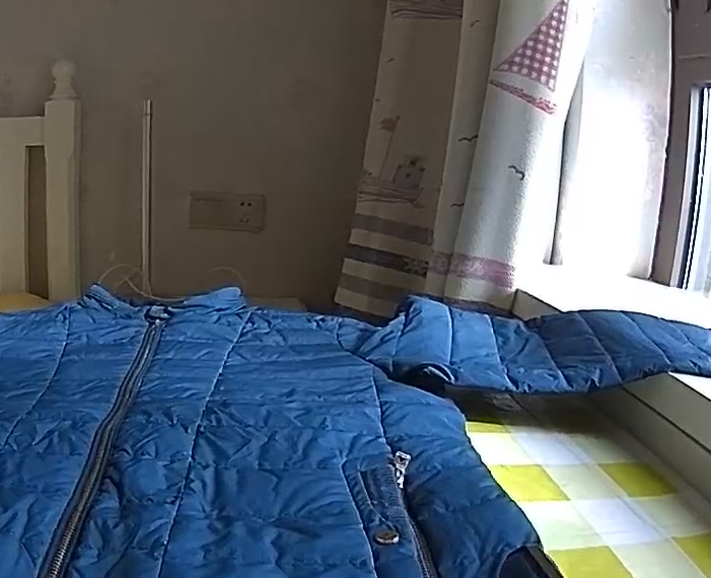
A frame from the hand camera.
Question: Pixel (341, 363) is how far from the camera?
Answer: 22.0 in.

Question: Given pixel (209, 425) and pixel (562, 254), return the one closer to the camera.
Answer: Pixel (209, 425).

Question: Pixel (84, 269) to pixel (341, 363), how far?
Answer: 40.9 in.

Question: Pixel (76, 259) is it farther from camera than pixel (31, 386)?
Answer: Yes.

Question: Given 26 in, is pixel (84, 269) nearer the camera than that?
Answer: No.

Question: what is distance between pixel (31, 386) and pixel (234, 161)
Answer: 40.1 in.

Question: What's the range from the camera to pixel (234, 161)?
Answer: 55.6 in.

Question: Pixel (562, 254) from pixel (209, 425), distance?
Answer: 32.7 in.

